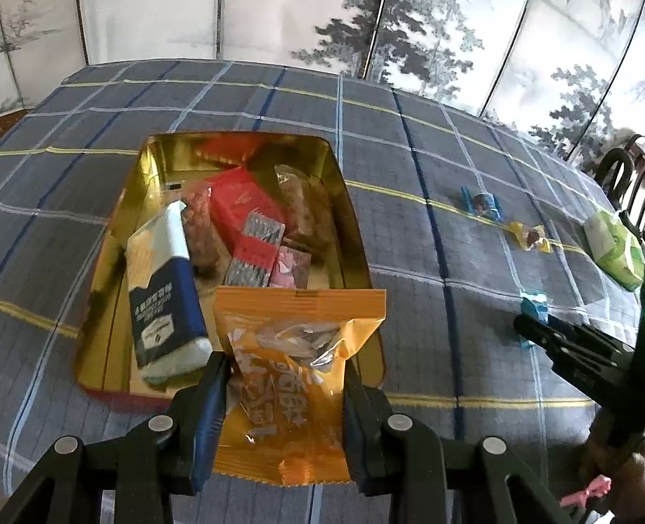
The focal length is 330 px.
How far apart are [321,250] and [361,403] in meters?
0.181

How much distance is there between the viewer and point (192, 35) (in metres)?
0.824

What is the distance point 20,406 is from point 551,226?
2.079 feet

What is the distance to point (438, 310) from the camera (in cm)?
26.5

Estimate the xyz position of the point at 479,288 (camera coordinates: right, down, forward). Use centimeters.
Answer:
(15.3, 2.3, 29.1)

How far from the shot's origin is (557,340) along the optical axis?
0.211 metres

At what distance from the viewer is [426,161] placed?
410mm

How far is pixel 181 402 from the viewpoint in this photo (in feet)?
0.262

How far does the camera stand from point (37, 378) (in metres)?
0.156

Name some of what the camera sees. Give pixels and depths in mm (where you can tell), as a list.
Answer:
- red pack [243,208]
- orange snack bag [291,379]: 95 mm

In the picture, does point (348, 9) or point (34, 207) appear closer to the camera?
point (34, 207)

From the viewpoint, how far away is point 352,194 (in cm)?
33.2

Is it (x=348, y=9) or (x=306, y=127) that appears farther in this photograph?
(x=348, y=9)

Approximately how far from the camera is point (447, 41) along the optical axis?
2.732 feet

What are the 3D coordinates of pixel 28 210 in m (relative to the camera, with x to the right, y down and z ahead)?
(-0.305, -0.061, 0.238)

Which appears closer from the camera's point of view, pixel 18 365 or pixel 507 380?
pixel 18 365

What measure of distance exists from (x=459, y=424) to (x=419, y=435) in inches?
6.93

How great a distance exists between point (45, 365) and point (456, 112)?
2.390 ft
